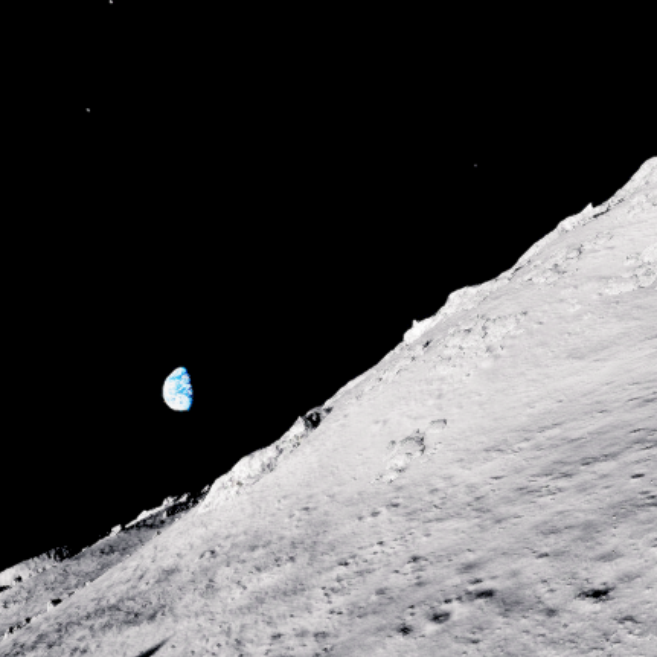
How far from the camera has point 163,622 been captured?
987 inches

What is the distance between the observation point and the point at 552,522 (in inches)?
497

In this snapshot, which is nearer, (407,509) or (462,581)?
(462,581)

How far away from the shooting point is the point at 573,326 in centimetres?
2835

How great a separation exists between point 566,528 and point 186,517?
5025 cm

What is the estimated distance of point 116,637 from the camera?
26.4 metres

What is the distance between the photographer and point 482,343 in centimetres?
3428

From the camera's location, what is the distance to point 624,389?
18.5 metres

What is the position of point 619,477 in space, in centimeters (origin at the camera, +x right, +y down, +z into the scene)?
(789, 405, 1252)

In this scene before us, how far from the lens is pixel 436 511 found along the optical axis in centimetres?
1888

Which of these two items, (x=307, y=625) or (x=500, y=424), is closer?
(x=307, y=625)

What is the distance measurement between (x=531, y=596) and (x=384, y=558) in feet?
26.7

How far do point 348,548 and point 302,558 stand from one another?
3145 mm

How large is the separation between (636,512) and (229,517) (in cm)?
3435

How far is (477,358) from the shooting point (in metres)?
33.3

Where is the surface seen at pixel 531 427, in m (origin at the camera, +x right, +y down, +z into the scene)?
(9.20, 4.48, 21.22)

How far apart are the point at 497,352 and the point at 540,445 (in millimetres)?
14077

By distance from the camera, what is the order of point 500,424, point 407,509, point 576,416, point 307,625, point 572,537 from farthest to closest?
1. point 500,424
2. point 407,509
3. point 576,416
4. point 307,625
5. point 572,537

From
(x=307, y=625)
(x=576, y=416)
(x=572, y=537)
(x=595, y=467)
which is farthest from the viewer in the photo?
(x=576, y=416)

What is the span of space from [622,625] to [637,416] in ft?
31.2

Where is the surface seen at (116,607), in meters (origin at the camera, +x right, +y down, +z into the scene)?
(-13.09, 17.56, 32.40)

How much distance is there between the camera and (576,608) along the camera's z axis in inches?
352

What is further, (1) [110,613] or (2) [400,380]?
(2) [400,380]
